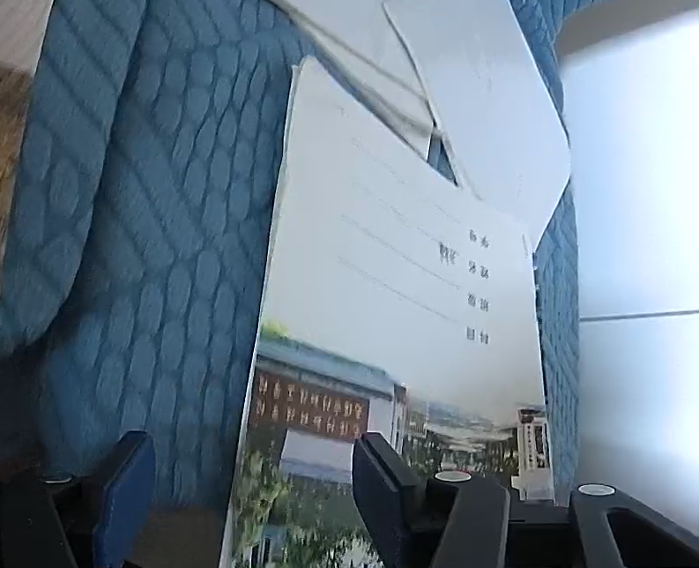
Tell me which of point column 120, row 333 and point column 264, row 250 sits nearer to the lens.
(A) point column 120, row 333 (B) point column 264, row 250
A
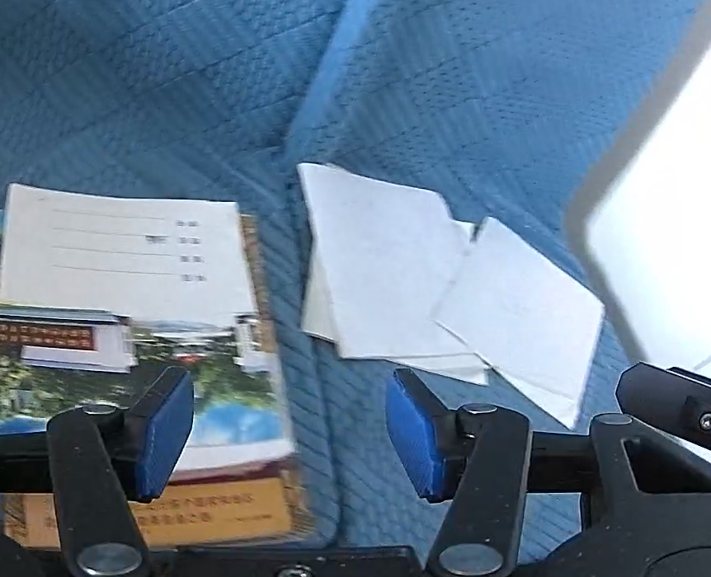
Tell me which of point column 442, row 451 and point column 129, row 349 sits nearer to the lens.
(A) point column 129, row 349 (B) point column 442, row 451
B
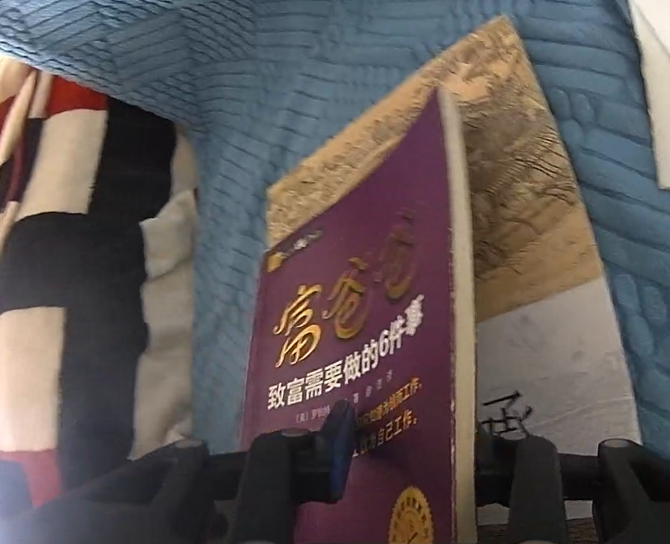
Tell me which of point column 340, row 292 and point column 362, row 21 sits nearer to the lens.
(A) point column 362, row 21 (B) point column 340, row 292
B
